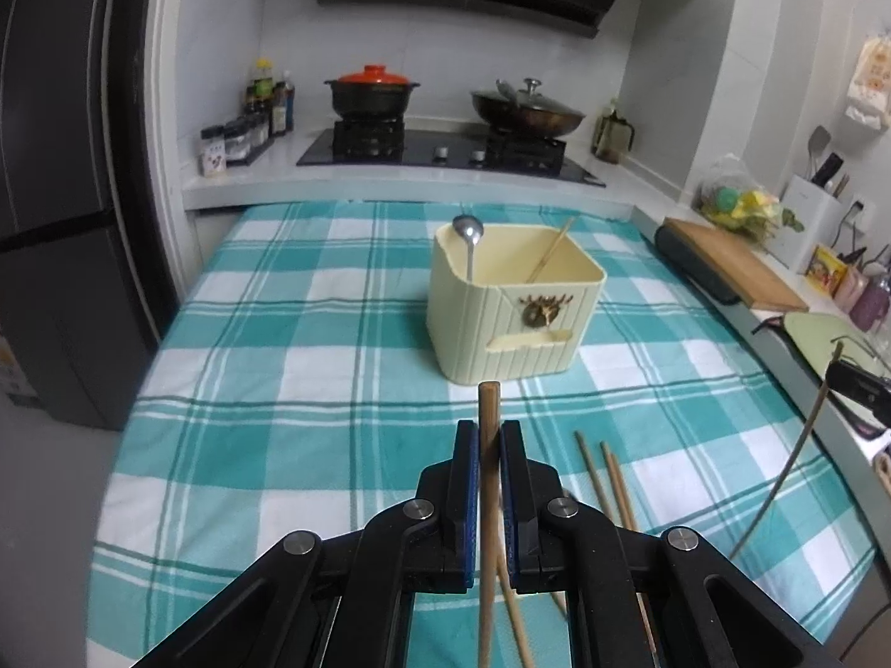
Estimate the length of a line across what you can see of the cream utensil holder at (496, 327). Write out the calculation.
Real size ≈ 17.6 cm
Edge pixels: (516, 225), (516, 378)
Apparent size = 378 - 225 = 153 px
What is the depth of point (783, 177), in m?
0.754
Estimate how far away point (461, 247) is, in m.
0.410
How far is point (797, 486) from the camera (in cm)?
33.3
